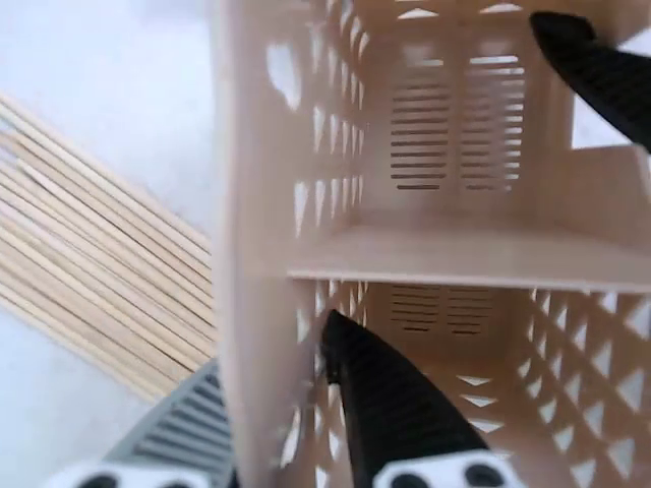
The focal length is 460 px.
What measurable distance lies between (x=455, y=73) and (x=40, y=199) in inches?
9.00

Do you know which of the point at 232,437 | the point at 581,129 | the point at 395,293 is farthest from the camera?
the point at 395,293

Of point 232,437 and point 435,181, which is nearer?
point 232,437

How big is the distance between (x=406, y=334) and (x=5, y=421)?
236 mm

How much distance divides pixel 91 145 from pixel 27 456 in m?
0.18

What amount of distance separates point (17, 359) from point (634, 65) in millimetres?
309

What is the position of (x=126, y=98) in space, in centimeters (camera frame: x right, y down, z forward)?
(-9.9, -7.3, 22.8)

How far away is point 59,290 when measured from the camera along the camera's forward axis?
9.52 inches

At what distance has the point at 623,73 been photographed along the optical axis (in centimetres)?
13.2

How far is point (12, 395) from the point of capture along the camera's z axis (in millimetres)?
258

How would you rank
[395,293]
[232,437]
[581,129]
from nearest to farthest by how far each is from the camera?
[232,437]
[581,129]
[395,293]

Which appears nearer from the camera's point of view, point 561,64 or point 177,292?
point 561,64

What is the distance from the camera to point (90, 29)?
22.9cm

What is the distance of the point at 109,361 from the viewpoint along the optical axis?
0.801 ft

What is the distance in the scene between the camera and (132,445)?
4.21 inches

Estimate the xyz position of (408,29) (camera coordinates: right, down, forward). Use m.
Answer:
(0.044, -0.116, 0.249)

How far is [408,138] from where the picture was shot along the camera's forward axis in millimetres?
259

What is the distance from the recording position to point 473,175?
0.26 meters

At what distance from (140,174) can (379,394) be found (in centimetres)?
16.6

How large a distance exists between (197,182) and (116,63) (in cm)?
7.1

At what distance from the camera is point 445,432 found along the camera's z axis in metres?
0.11

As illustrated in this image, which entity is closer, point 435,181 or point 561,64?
point 561,64

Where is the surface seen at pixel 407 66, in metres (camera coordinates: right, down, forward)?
(0.044, -0.098, 0.253)
